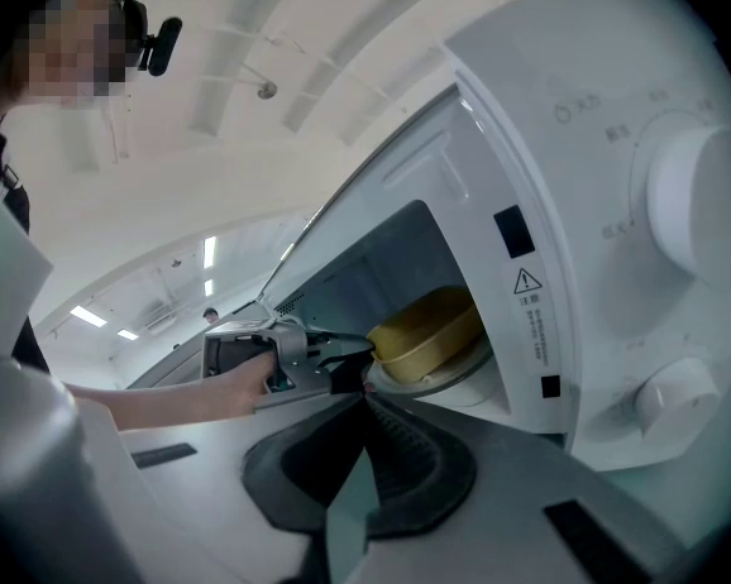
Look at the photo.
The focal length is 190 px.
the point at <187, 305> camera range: 3.88 m.
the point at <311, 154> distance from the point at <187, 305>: 4.67 m.
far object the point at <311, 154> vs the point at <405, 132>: The point at <311, 154>.
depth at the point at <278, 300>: 0.26 m.
